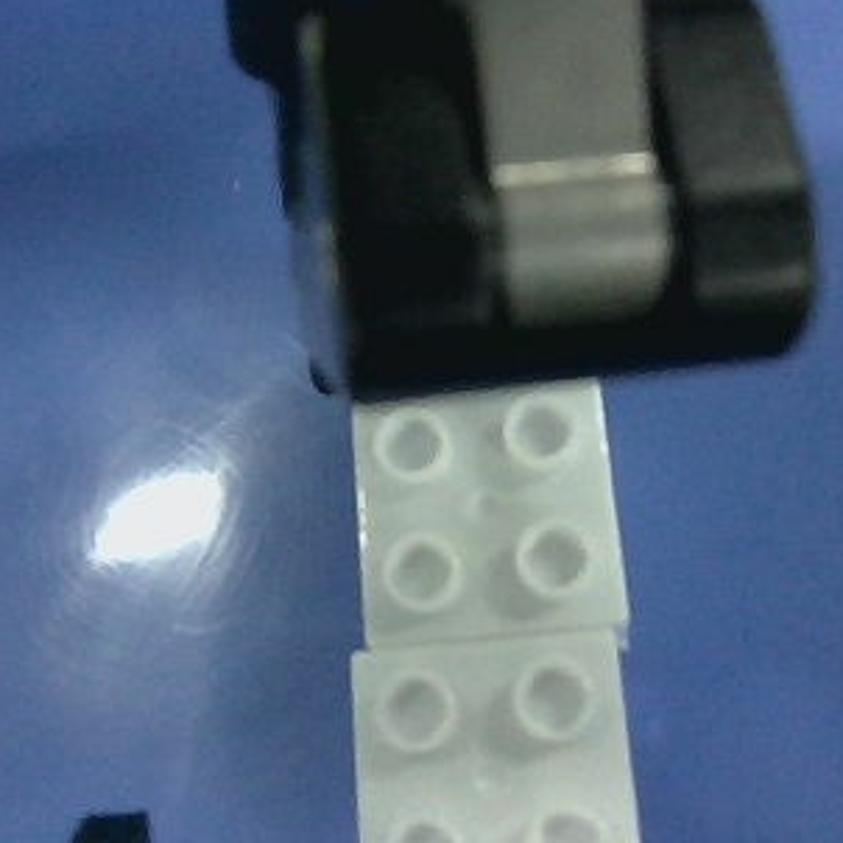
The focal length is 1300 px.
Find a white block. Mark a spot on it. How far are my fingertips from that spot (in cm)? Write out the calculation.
Where the fingertips would meet: pixel (522, 841), depth: about 16.0 cm
White block: pixel (492, 763), depth: about 14.6 cm
Forward = object depth - fingertip depth = 14.6 - 16.0 = -1.4 cm
Right of the fingertips: about -0.4 cm
Down from the fingertips: about -1.4 cm
Distance = sqrt(forward^2 + right^2 + down^2) = sqrt((-1.4)^2 + (-0.4)^2 + (-1.4)^2) = 2.0 cm
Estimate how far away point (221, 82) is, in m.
0.210
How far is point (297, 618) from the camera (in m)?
0.177
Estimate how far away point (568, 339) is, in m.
0.068
